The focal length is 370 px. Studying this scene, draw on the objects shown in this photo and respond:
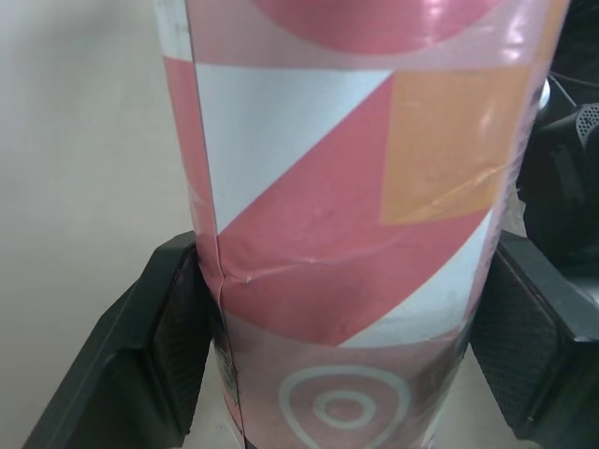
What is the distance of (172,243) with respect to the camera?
7.5 centimetres

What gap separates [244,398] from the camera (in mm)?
74

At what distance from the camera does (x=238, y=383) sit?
0.073 meters

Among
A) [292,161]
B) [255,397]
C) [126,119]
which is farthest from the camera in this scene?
[126,119]

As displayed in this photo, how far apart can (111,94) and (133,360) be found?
0.475 ft

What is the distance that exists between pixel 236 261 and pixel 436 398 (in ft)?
0.159

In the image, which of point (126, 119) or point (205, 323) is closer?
point (205, 323)

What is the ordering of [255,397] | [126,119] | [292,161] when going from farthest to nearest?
[126,119] → [255,397] → [292,161]

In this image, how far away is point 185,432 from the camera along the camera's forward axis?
70mm

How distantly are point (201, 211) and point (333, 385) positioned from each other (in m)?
0.037

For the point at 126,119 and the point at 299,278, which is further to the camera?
the point at 126,119

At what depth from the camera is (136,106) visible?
0.162 metres

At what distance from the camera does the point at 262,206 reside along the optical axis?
0.054 m

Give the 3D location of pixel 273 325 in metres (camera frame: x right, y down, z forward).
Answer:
(-0.004, 0.016, 0.060)

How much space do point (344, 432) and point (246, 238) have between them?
43mm

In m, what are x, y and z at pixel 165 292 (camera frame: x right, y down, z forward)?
(-0.023, 0.012, 0.063)

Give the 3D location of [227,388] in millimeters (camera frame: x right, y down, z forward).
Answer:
(-16, 36, 80)

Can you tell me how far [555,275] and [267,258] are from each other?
0.049m

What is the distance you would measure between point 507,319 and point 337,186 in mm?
41

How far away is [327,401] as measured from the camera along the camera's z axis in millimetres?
66

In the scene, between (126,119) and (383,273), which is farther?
(126,119)

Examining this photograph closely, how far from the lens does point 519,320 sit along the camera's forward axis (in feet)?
0.203

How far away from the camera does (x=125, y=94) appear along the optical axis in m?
0.163
